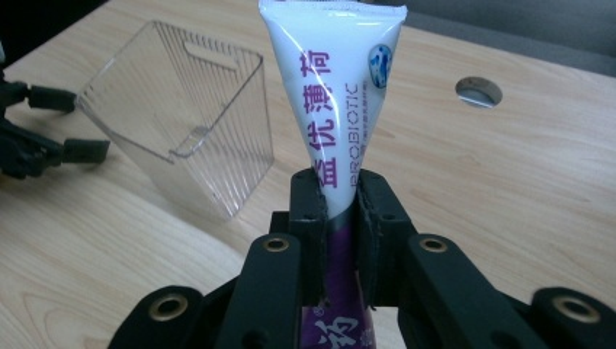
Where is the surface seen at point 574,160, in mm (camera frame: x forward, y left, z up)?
(298, -255, 13)

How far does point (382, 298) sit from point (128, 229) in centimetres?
26.8

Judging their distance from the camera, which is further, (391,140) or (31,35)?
(31,35)

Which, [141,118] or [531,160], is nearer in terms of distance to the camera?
[141,118]

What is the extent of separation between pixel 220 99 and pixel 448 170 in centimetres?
22.1

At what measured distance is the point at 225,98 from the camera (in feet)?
0.906

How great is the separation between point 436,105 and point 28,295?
1.355ft

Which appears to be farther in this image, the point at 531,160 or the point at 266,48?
the point at 266,48

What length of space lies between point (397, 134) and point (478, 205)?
10.2cm

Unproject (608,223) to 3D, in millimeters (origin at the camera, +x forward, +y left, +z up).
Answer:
(264, -253, -41)

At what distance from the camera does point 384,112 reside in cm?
34.0

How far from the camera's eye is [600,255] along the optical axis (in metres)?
0.250

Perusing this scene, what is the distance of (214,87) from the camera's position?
27.4 centimetres

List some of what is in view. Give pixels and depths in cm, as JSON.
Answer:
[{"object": "toothpaste tube", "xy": [330, 109], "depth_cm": 8.0}]

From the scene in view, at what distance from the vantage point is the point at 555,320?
2.03 inches

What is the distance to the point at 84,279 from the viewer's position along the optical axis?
0.256 m

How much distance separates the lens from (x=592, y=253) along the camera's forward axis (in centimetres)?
25.1

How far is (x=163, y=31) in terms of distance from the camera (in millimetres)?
249
